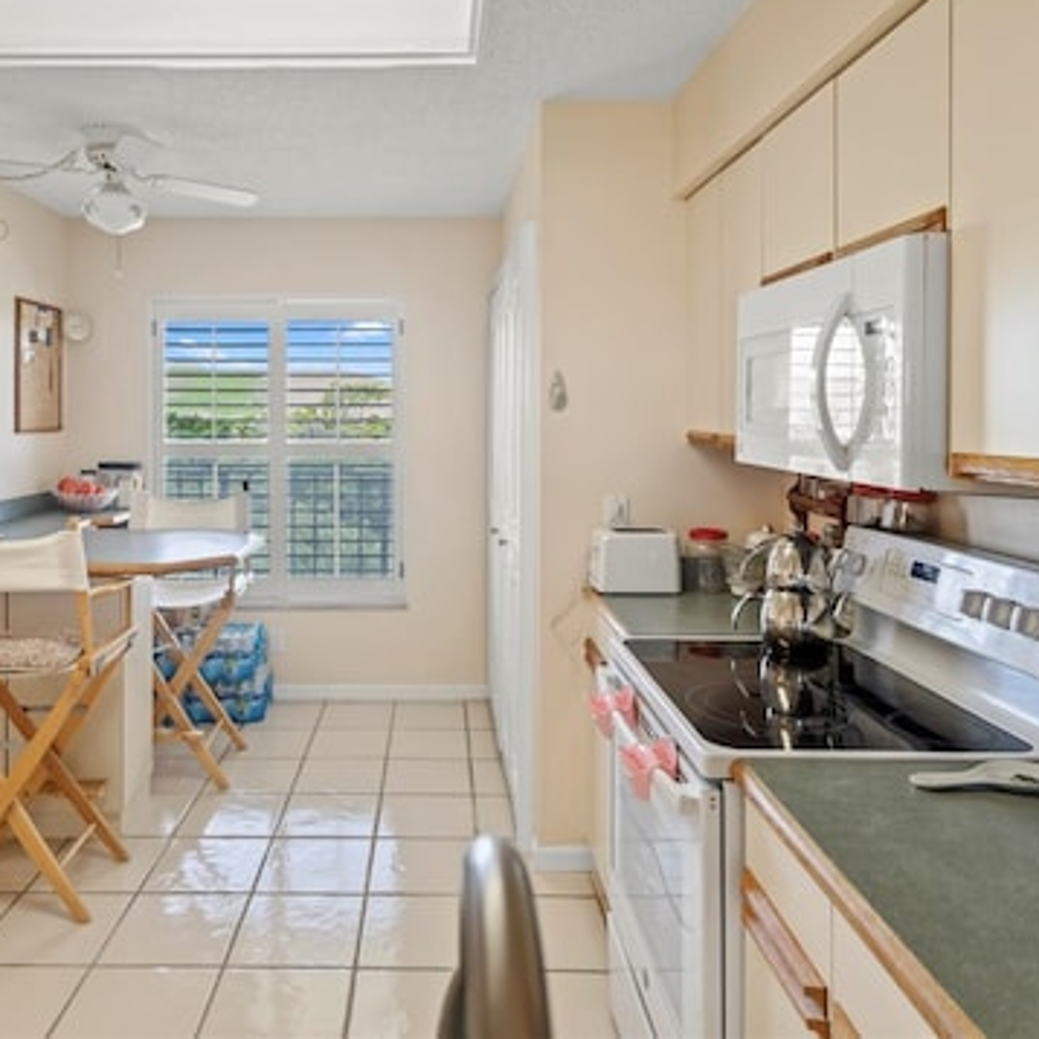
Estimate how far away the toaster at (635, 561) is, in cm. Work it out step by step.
Opposite edges: (589, 561), (680, 561)
Actual size ≈ 26.0 cm
Size in the image = 680 - 589 = 91 px
Focal length ≈ 850 px
Distance from the camera = focal length × actual size / size in the image = 850 × 26.0 / 91 = 242.9 cm
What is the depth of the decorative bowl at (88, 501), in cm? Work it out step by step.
Opposite edges: (56, 502), (116, 500)
Actual size ≈ 28.0 cm
Size in the image = √((116 - 56)² + (502 - 500)²) = 60 px
Distance from the camera = focal length × actual size / size in the image = 850 × 28.0 / 60 = 396.7 cm
